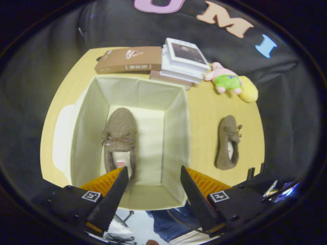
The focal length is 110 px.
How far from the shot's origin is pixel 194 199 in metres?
0.08

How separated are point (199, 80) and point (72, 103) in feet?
1.63

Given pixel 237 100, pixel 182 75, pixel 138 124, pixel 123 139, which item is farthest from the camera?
pixel 237 100

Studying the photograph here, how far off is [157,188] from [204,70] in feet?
1.66

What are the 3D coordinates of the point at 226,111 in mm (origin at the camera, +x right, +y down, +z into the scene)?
(296, -62, 468)

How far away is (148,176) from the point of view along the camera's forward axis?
0.942ft

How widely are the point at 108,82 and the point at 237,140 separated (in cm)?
44.6

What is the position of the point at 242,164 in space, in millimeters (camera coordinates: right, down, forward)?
(388, 222, 404)

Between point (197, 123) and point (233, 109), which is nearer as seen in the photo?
point (197, 123)

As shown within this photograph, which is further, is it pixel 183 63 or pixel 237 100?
pixel 237 100

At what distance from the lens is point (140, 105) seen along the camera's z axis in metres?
0.33

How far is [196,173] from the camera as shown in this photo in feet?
0.39

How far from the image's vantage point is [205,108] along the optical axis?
1.439ft

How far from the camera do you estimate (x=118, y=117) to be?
0.23 m

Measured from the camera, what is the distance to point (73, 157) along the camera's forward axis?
137 millimetres

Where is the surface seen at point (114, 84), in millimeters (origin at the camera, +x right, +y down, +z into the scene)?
(-112, -104, 229)

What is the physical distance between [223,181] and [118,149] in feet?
1.42

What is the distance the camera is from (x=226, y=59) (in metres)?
0.63

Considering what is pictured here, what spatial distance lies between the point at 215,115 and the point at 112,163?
0.43 m

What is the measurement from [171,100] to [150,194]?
27.8cm

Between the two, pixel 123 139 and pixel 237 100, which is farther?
pixel 237 100

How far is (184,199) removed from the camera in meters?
0.15

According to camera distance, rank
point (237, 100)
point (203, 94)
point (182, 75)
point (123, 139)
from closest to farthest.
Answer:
point (123, 139), point (182, 75), point (203, 94), point (237, 100)
